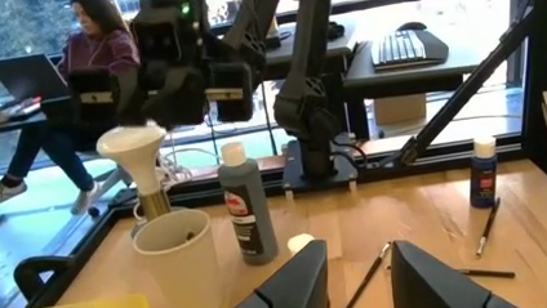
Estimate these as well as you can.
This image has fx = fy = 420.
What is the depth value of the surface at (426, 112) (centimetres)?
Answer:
283.9 cm
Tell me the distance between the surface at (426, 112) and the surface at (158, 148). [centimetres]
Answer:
255.2 cm
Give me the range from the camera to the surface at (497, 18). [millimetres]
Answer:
3244 mm
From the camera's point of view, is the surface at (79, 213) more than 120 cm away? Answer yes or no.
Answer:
yes
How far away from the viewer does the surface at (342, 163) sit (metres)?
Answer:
0.723 m
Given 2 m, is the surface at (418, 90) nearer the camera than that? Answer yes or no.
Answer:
yes
